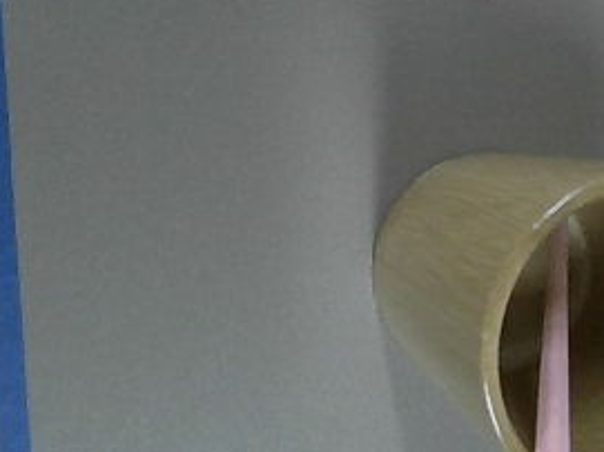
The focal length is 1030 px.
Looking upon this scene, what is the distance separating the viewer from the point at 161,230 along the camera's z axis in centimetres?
33.8

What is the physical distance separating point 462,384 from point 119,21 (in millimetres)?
167

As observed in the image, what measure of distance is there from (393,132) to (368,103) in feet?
0.042

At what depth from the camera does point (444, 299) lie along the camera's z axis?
25.4 cm

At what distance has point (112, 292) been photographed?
33.8cm

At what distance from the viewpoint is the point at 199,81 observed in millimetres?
335

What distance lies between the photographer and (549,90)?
13.70 inches

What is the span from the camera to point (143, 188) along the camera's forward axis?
13.25 inches

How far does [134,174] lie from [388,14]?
99 mm

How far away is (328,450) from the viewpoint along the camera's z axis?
13.80 inches

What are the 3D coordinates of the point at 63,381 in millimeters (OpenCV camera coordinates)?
(-75, 49, 339)

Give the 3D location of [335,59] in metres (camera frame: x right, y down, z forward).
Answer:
(0.011, -0.055, 0.339)

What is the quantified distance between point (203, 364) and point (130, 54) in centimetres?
10.3

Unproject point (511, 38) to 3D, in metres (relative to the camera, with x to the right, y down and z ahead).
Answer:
(0.072, -0.064, 0.345)

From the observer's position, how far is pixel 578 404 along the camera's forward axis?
30.5 cm

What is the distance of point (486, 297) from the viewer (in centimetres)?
22.6

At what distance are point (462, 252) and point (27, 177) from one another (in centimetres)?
15.1

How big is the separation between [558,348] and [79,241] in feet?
0.514
